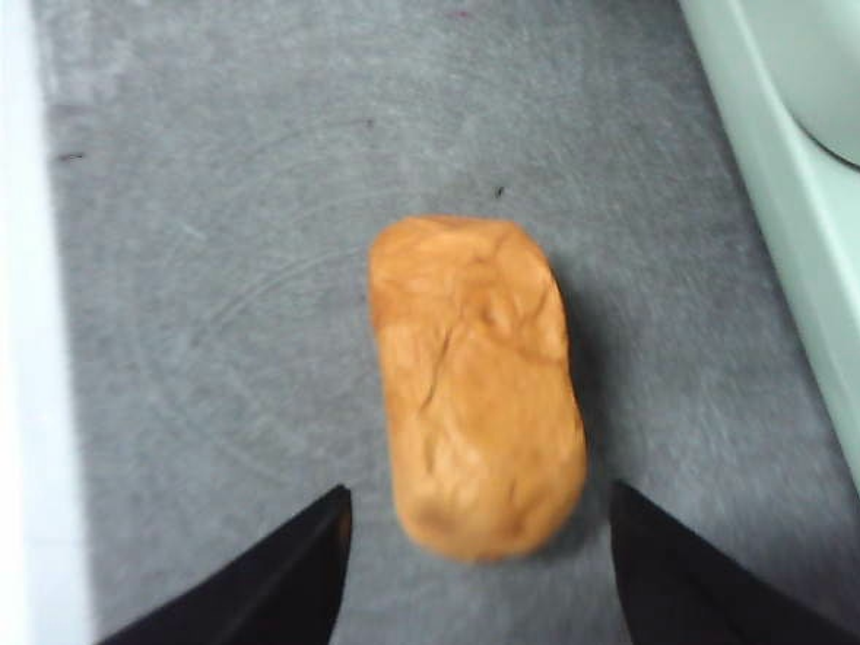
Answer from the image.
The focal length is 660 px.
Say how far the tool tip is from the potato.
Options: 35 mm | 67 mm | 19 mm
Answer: 35 mm
